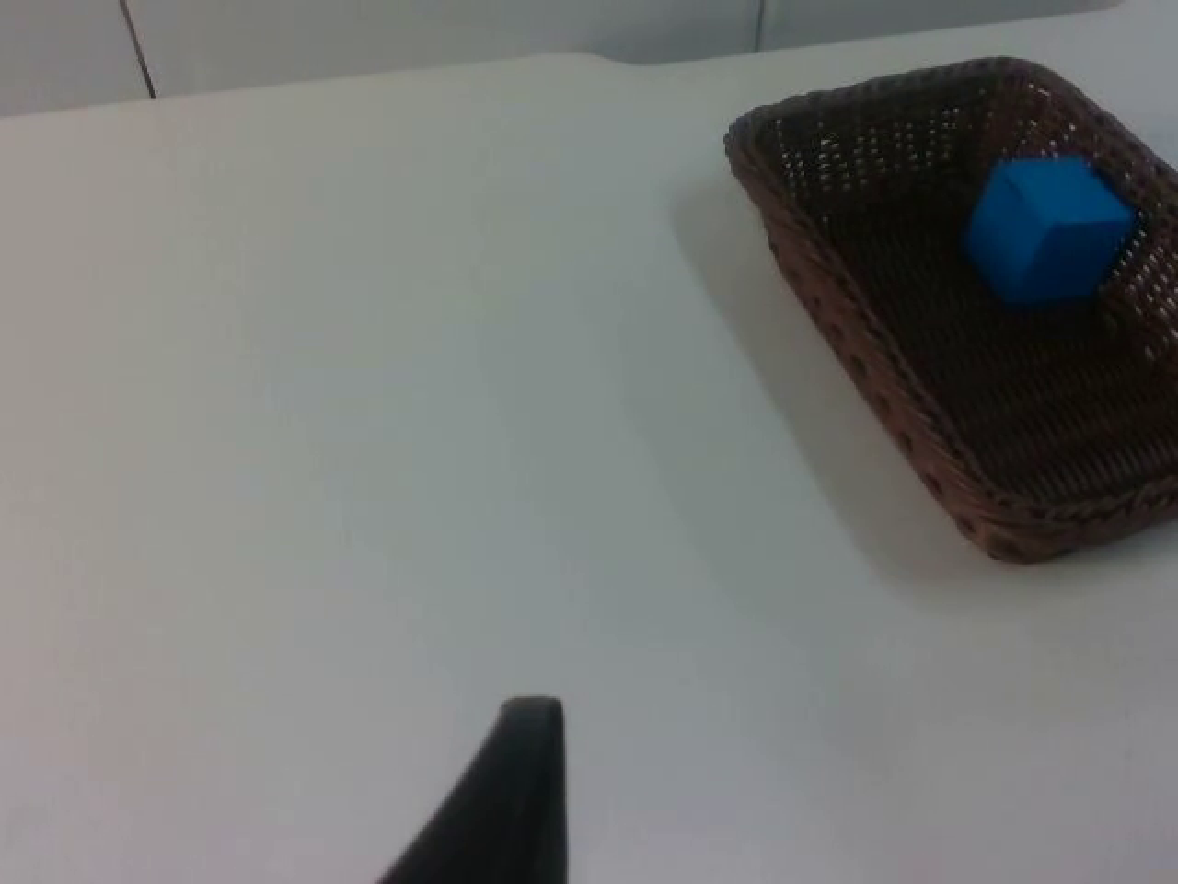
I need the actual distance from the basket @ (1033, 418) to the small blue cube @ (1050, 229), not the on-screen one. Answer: My estimate is 8.9 centimeters.
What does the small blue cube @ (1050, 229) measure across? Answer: My estimate is 6.9 centimeters.
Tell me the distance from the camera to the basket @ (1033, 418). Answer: Maybe 52.4 centimeters.
